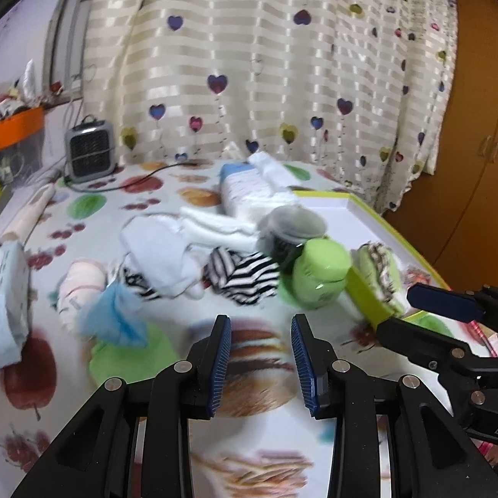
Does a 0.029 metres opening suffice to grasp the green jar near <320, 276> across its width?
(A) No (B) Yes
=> (A) No
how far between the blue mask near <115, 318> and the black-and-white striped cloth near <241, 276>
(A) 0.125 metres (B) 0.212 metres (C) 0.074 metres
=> (A) 0.125 metres
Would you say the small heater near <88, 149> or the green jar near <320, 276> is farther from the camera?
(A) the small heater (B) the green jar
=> (A) the small heater
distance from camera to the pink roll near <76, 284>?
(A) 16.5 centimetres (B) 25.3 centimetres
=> (A) 16.5 centimetres
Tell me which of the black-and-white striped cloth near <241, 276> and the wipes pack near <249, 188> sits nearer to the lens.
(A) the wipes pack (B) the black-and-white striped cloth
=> (B) the black-and-white striped cloth
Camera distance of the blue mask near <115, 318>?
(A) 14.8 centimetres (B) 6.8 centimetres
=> (A) 14.8 centimetres
